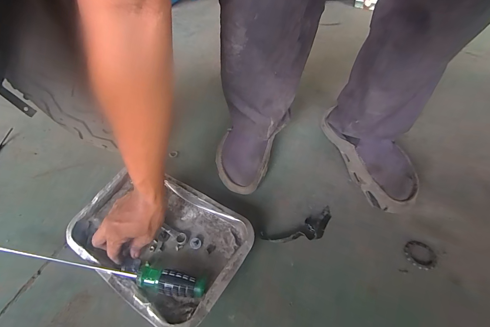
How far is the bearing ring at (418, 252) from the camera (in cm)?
42.4
